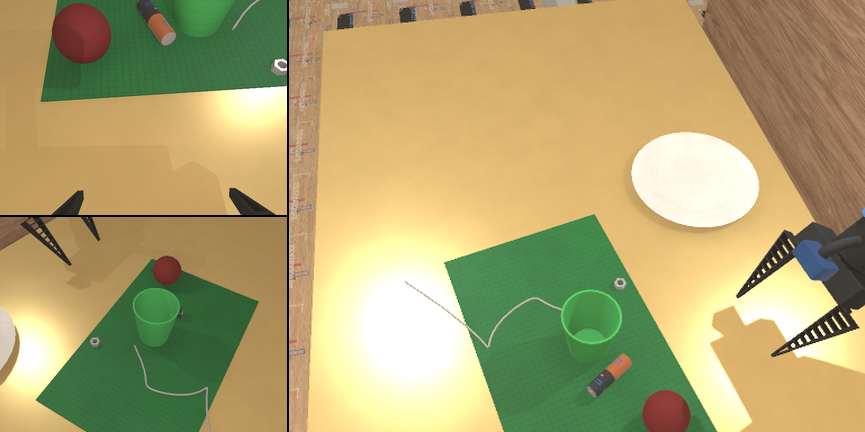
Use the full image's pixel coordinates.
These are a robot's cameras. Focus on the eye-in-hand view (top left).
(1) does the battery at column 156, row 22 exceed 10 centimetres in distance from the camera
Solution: Yes
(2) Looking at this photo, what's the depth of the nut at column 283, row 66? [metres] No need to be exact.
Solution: The depth is 0.26 metres.
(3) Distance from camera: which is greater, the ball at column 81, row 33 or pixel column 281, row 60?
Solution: Pixel column 281, row 60 is further away.
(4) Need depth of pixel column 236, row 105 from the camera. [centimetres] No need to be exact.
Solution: It's 24 centimetres away.
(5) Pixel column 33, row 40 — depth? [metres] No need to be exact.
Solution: 0.28 metres, roughly.
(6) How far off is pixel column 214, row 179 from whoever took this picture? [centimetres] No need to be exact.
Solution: It's 20 centimetres away.
